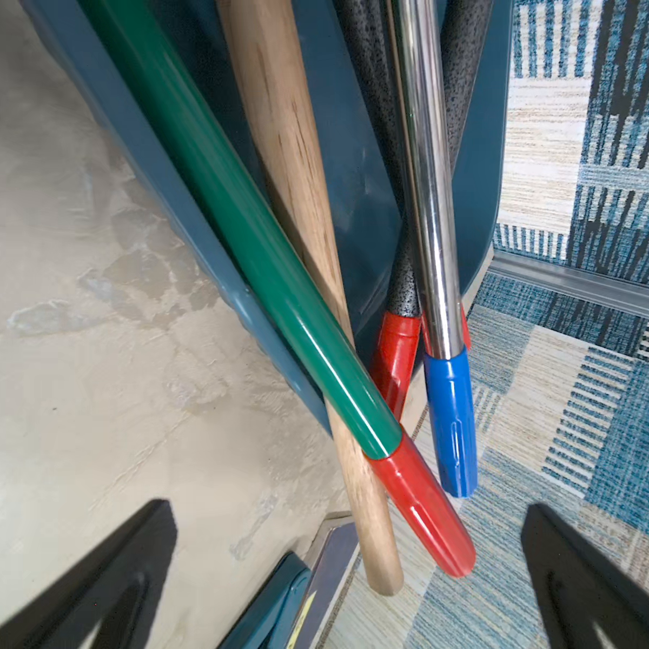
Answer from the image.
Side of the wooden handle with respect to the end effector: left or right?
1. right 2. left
2.
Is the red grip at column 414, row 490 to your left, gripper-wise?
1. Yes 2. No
2.
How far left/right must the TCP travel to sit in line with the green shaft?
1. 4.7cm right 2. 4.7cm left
2.
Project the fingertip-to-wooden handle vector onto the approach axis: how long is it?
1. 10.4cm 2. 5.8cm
1.
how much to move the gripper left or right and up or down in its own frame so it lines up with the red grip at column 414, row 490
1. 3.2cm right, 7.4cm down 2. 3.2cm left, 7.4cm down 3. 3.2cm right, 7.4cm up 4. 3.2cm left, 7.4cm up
1.
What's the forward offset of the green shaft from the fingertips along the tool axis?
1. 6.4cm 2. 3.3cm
1.
